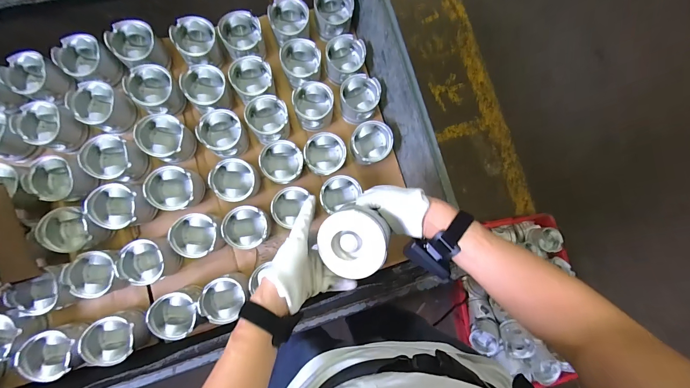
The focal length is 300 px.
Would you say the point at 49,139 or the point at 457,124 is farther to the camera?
the point at 457,124

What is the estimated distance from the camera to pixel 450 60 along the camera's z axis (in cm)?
135.3

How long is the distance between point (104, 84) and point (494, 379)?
88.2 cm

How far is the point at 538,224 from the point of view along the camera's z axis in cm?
118.8

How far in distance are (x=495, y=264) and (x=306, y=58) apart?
2.054 feet

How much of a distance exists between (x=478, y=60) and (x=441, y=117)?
1.110 ft

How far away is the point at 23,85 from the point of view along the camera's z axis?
645mm

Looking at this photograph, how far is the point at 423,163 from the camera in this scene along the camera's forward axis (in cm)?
63.1

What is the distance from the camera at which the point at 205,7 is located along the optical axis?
98.8cm

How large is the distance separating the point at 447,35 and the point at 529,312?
4.535 feet

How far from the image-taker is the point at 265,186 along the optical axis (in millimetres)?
723

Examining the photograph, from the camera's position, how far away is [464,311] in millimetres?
1111

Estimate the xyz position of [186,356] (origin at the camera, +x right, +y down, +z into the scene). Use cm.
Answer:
(-27.4, 28.1, 51.8)

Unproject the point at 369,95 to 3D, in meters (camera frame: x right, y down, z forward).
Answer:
(0.061, -0.245, 0.744)

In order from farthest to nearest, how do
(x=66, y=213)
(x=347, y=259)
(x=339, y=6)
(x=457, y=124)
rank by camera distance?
(x=457, y=124) > (x=339, y=6) > (x=66, y=213) > (x=347, y=259)

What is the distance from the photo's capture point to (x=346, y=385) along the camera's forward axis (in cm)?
33.4

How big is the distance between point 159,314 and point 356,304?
421mm

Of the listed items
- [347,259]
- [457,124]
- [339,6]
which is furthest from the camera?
[457,124]

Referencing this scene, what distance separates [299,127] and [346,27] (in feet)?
0.881

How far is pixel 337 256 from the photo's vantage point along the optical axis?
0.412m

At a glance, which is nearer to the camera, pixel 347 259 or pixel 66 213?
pixel 347 259

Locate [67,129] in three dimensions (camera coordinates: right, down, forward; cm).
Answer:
(-58.4, -13.7, 63.2)

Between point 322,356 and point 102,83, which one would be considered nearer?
point 322,356
